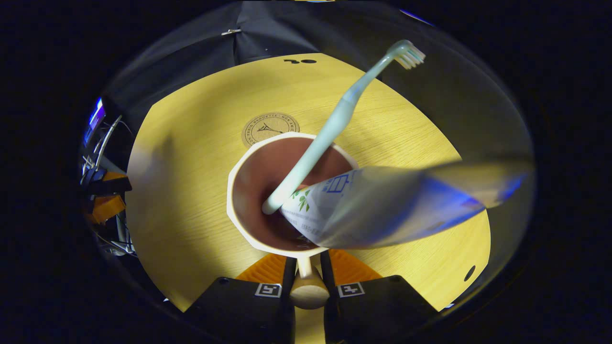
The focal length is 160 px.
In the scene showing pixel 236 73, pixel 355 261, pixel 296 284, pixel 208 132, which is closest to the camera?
pixel 296 284

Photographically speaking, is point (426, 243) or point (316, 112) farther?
point (316, 112)

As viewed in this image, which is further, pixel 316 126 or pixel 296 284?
pixel 316 126

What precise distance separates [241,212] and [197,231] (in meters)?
0.140

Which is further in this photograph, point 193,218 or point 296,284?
point 193,218

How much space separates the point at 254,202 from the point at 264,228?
2.5 centimetres

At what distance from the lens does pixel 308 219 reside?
8.3cm

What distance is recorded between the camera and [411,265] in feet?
0.436

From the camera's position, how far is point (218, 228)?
16.1 cm

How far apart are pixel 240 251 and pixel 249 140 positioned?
180mm

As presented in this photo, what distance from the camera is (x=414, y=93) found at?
251mm

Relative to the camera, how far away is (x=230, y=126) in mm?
238

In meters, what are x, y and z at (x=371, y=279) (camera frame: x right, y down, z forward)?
(0.040, 0.074, 0.069)

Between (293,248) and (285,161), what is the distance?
7.5 cm

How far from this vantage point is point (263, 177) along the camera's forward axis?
0.401 feet

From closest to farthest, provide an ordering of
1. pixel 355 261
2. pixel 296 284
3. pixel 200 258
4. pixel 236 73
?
pixel 296 284 < pixel 355 261 < pixel 200 258 < pixel 236 73

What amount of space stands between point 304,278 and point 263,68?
0.570 m

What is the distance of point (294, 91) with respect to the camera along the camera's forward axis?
284 millimetres

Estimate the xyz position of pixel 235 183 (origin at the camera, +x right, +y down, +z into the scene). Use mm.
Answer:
(-44, 5, 88)

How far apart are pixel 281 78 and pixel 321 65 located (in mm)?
168

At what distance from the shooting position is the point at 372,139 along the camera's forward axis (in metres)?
0.222

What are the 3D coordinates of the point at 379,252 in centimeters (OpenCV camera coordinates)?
(8.8, 10.4, 14.8)

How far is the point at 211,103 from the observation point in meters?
0.279
